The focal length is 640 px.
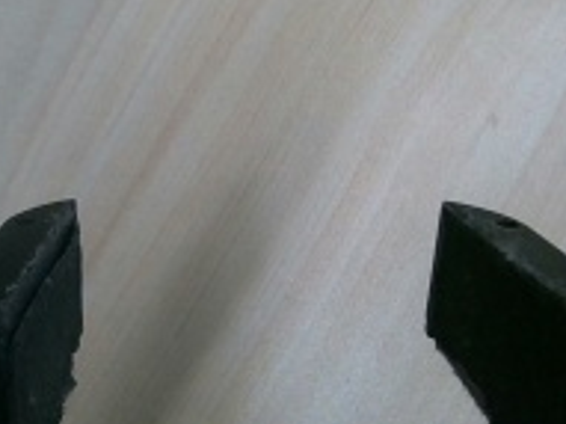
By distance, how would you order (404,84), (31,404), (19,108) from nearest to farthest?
1. (31,404)
2. (19,108)
3. (404,84)

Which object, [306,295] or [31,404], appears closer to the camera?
[31,404]

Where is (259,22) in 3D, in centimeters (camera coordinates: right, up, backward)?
(-0.7, 4.9, -16.6)

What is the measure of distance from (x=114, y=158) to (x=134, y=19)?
0.118 feet

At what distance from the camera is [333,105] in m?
0.170

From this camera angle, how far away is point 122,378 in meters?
0.155

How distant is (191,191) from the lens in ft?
0.528

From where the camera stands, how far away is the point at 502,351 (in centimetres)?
8.8

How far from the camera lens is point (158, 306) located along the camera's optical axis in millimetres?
158

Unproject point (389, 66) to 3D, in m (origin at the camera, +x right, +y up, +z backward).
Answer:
(0.027, 0.038, -0.173)

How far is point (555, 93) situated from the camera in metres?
0.183

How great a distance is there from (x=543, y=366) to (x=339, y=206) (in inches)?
3.68

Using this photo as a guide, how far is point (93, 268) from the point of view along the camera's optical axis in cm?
15.5

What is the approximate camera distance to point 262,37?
6.55 inches

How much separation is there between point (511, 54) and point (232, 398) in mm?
117

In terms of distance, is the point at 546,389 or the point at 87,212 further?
the point at 87,212

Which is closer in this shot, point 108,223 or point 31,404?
point 31,404

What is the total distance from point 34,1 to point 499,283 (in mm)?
128

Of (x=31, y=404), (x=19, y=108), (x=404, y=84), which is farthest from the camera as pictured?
(x=404, y=84)

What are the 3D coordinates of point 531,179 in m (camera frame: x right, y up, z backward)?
(0.065, 0.009, -0.180)

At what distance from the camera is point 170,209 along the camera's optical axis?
16.0cm

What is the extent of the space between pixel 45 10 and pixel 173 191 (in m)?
0.056

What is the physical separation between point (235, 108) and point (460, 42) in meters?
0.063
